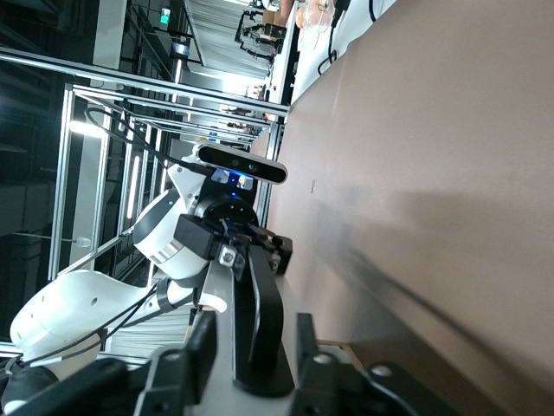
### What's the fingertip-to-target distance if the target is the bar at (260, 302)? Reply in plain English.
About 1.4 cm from the bar at (260, 302).

